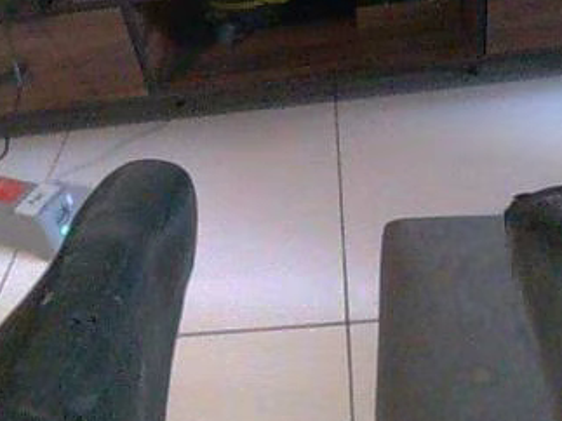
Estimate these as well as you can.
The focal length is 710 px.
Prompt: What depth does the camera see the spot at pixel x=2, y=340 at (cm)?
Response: Approximately 6.6 centimetres

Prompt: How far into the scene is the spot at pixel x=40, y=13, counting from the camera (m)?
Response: Approximately 1.137 metres

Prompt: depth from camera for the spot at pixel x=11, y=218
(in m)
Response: Approximately 1.191 metres

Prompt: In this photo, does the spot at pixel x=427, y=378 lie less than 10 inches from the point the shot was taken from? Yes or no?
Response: No

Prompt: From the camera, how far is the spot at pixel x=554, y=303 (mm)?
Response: Approximately 92 millimetres

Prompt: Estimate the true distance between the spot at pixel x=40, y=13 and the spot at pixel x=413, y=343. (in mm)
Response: Approximately 880 millimetres

